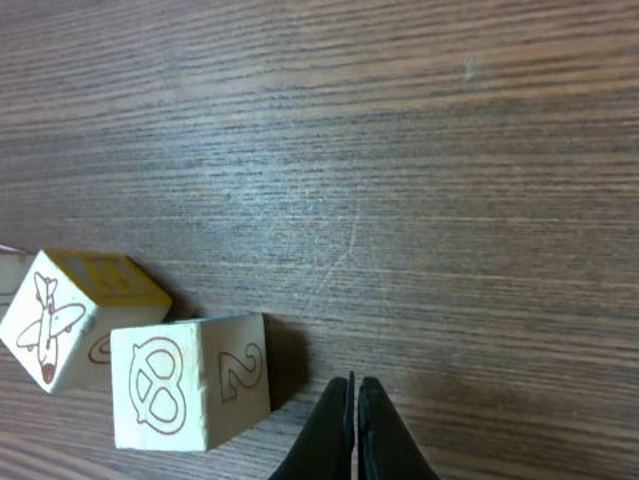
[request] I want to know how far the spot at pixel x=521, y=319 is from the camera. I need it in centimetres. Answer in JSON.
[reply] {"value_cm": 10.4}
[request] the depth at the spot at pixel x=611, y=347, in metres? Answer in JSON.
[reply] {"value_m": 0.095}
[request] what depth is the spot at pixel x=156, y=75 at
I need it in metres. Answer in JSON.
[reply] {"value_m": 0.160}
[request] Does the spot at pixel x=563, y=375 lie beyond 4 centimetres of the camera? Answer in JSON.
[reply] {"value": true}
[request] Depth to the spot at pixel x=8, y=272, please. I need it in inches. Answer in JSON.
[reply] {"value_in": 6.5}
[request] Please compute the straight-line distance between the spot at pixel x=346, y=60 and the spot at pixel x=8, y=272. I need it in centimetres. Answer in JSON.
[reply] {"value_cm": 14.1}
